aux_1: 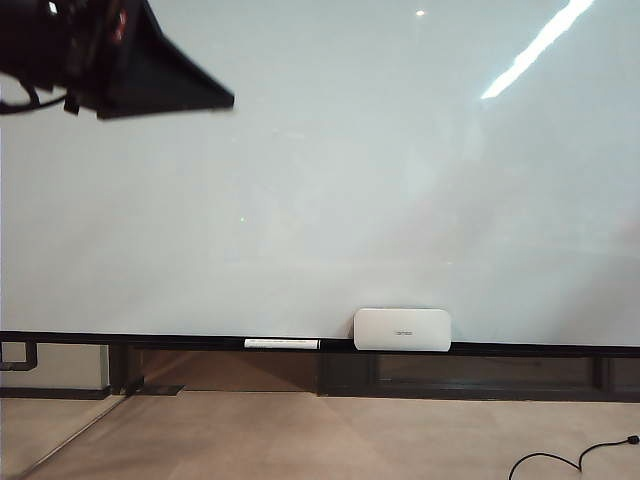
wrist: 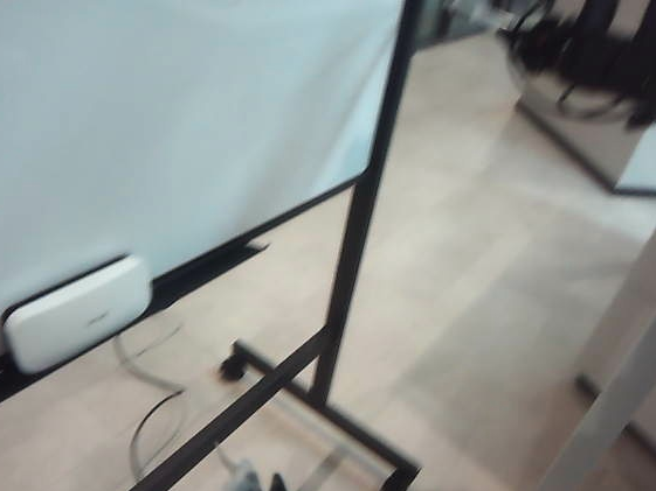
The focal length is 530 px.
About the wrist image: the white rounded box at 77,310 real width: 6.2cm.
